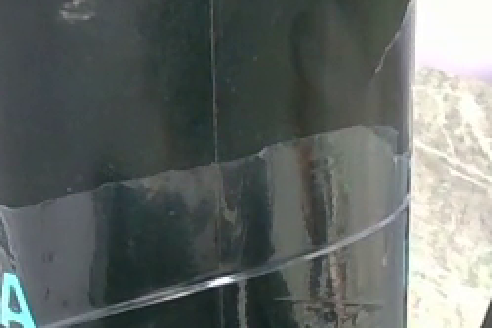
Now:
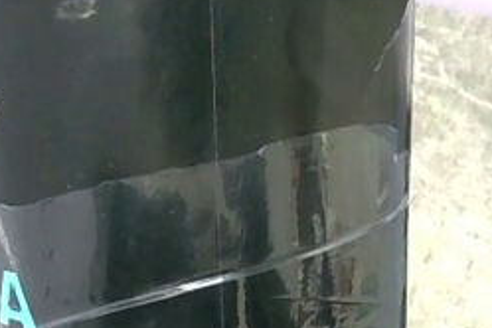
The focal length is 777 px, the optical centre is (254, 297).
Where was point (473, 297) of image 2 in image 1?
out of view
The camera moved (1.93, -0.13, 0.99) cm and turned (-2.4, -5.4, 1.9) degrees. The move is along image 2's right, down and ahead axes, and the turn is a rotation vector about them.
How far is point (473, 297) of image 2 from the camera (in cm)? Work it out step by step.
Match in image 1: out of view, so can't triangulate
Depth ≈ 50.3 cm
